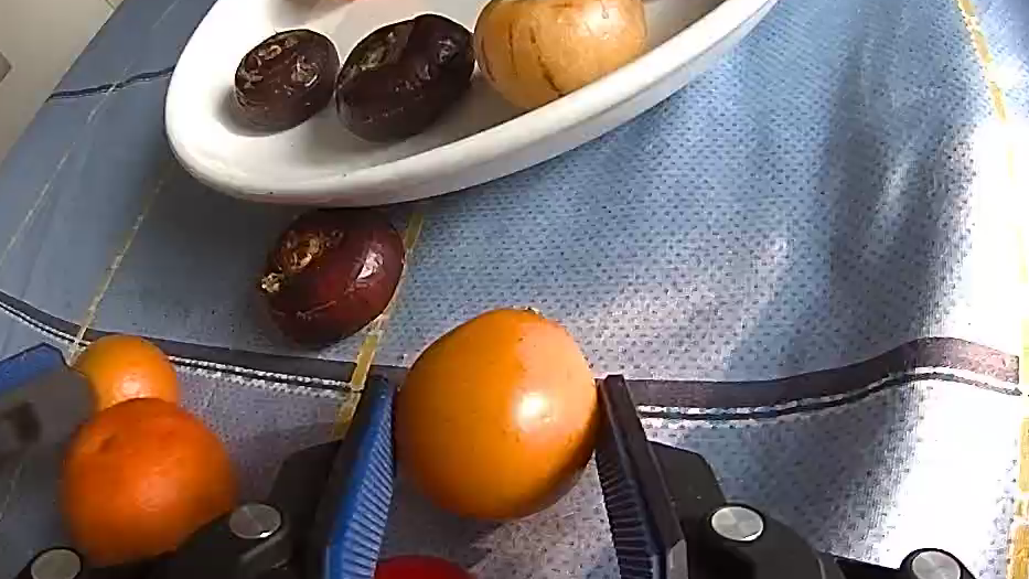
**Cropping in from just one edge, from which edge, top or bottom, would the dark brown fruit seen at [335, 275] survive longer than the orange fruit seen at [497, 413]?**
bottom

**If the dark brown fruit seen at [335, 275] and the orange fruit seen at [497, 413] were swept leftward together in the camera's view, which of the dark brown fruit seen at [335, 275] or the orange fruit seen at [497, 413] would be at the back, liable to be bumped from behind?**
the orange fruit

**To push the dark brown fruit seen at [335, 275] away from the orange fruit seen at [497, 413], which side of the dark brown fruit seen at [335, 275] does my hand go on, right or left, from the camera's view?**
right

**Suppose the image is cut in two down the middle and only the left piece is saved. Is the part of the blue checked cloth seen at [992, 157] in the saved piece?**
no

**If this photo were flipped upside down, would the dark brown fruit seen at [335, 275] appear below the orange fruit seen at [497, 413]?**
yes

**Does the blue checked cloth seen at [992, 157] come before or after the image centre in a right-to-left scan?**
before

